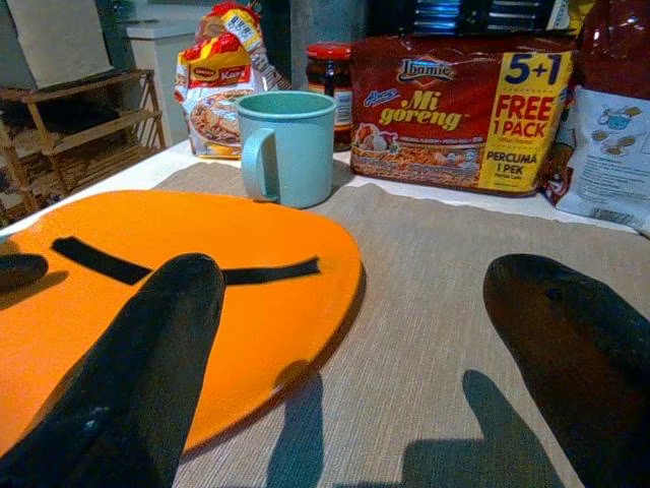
Prompt: please estimate depth for the point at <533, 463>
A: 39 mm
B: 157 mm
C: 62 mm
D: 99 mm
Response: B: 157 mm

Prompt: What's the camera's distance to the point at <471, 113>?
A: 336 mm
B: 570 mm
Response: A: 336 mm

Prompt: How much distance separates the camera from the point at <330, 196>?
A: 358 mm
B: 125 mm
C: 212 mm
D: 74 mm
Response: A: 358 mm

Prompt: From where this photo was taken, how far away is the point at <257, 461>?
A: 158 mm
B: 110 mm
C: 77 mm
Response: A: 158 mm

Prompt: When you look at this photo, can you tell me which of the two, the point at <102, 280> or the point at <299, 145>, is positioned farther away from the camera that took it?
A: the point at <102, 280>
B: the point at <299, 145>
Response: B: the point at <299, 145>

Prompt: How far off is the point at <477, 328> from the point at <330, 196>?
A: 277 mm
B: 181 mm
C: 118 mm
Response: B: 181 mm

Prompt: Report the depth value at the point at <477, 328>.
A: 218 mm
B: 114 mm
C: 60 mm
Response: A: 218 mm

Prompt: Distance of the point at <471, 113> relative to the point at <299, 145>?
A: 147 mm
B: 322 mm
Response: A: 147 mm

